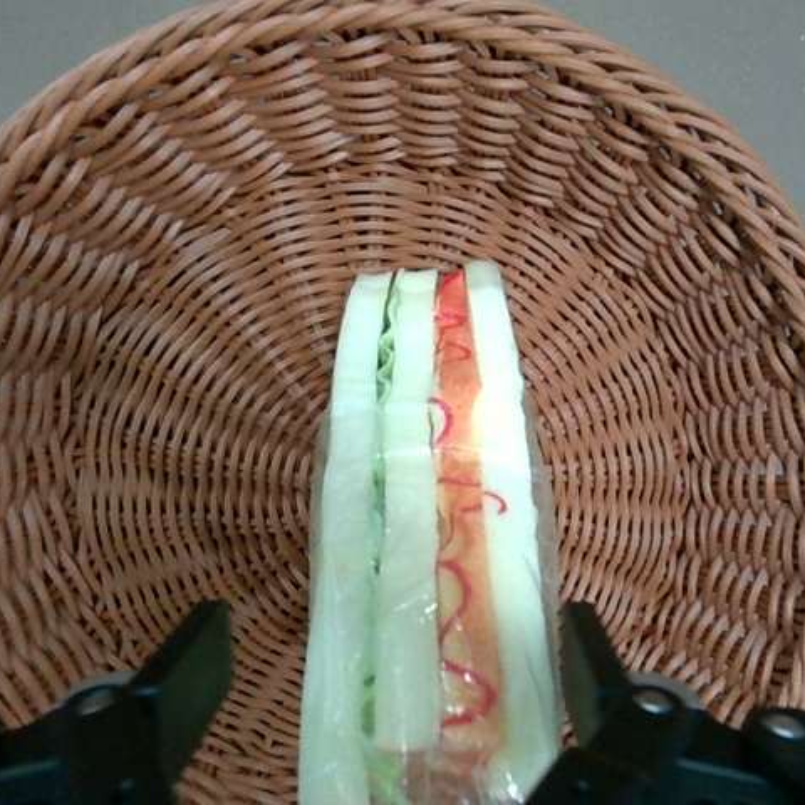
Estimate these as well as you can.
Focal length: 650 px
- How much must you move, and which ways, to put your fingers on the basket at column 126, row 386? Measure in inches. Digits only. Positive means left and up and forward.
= [3.8, 2.0, 2.6]
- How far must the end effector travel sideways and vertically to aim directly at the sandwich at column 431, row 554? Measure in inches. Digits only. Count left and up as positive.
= [-0.3, 1.0]
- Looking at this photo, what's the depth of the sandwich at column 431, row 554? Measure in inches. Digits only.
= 5.5
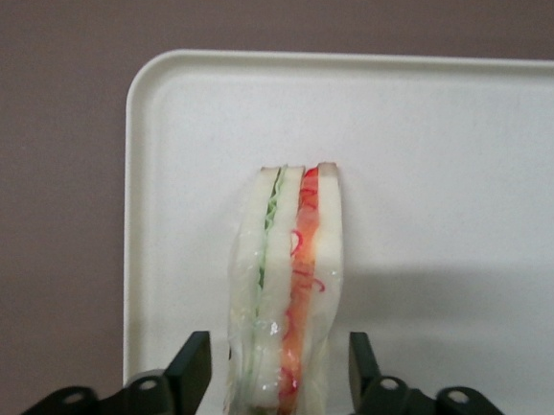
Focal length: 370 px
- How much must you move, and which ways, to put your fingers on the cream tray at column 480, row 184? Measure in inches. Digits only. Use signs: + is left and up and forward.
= [-4.6, 2.7, 2.9]
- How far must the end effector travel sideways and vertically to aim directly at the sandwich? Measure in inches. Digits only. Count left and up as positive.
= [-0.1, 0.8]
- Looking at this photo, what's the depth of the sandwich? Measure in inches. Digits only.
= 5.9
